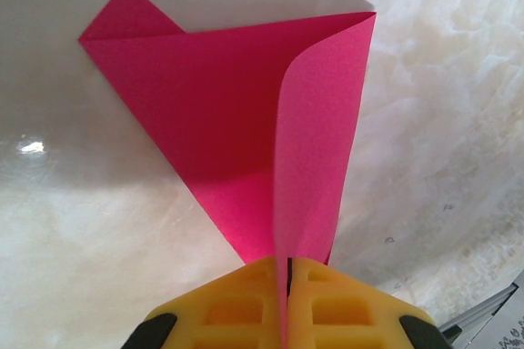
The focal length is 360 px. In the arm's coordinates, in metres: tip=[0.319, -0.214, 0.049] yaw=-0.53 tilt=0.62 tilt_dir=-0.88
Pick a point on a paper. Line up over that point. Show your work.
Paper: pixel (247, 108)
Going straight down, the gripper lands at: (235, 206)
Error right in the picture ≈ 0.007 m
Error up in the picture ≈ 0.033 m
Picture right, in the arm's axes = (cos(yaw), sin(yaw)) = (cos(-0.53), sin(-0.53)) = (0.863, -0.506)
Picture up, in the arm's axes = (-sin(yaw), cos(yaw)) = (0.506, 0.863)
Move = error right · picture right + error up · picture up = 0.007 · (0.863, -0.506) + 0.033 · (0.506, 0.863) = (0.023, 0.025) m
New position = tip + move = (0.319, -0.214) + (0.023, 0.025) = (0.342, -0.189) m
Length of the move = √(0.023² + 0.025²) = 0.034 m
Already lined up (within 0.02 m)? 0.034 ≥ 0.02, so no
